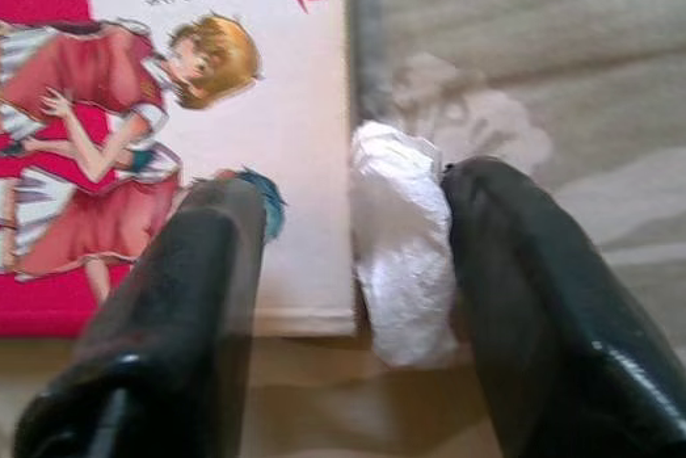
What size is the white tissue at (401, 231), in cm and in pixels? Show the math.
True size ≈ 5.0 cm
Edge pixels: (394, 129), (412, 365)
Size in pixels = √((412 − 394)² + (365 − 129)²) = 237 px
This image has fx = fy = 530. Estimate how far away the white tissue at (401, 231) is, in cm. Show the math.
Distance = focal length × true size / size in pixels = 530 × 5.0 / 237 = 11.2 cm
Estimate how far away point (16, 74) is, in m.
0.134
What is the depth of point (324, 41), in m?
0.117
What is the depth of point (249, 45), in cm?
12.1
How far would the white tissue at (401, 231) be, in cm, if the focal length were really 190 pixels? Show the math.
Distance = focal length × true size / size in pixels = 190 × 5.0 / 237 = 4.0 cm
